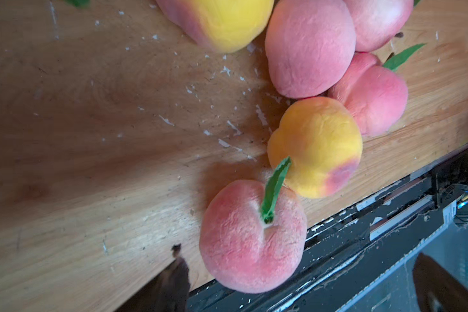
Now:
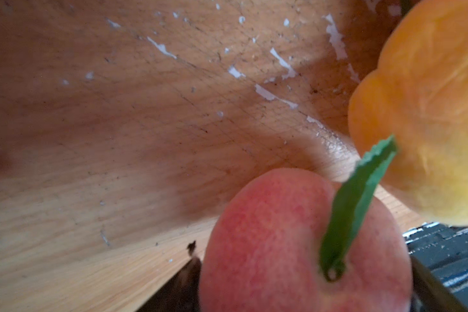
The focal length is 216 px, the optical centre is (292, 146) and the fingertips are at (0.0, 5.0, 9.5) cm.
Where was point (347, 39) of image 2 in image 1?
[267, 116]
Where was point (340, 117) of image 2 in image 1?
[265, 155]
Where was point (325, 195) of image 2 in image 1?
[261, 187]
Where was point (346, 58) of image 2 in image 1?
[267, 124]
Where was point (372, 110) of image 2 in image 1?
[277, 148]
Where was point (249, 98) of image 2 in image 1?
[215, 146]
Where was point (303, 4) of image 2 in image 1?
[244, 100]
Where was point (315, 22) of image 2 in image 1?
[250, 108]
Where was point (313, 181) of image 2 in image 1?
[255, 182]
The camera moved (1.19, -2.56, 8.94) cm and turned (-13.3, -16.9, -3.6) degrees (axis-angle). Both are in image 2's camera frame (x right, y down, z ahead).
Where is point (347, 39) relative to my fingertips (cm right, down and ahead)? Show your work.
Same point in image 1: (267, 116)
Lens distortion: small, but non-square pixels can throw off triangulation
Depth ≈ 10.6 cm
Right of the camera ≈ 2.7 cm
Down from the camera ≈ -4.9 cm
Offset = (right, down, depth) − fingertips = (2.7, -4.9, 10.6) − (0.0, 5.0, 9.5) = (2.7, -9.9, 1.1) cm
Would closing now pinch that exact spot? no
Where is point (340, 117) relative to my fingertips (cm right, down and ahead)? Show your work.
Same point in image 1: (265, 155)
Lens distortion: small, but non-square pixels can throw off triangulation
Depth ≈ 11.8 cm
Right of the camera = (x − centre x) × depth / focal length = (340 − 292) × 11.8 / 216 = 2.6 cm
Down from the camera = (y − centre y) × depth / focal length = (117 − 146) × 11.8 / 216 = -1.6 cm
Offset = (right, down, depth) − fingertips = (2.6, -1.6, 11.8) − (0.0, 5.0, 9.5) = (2.6, -6.6, 2.3) cm
Would closing now pinch that exact spot? no
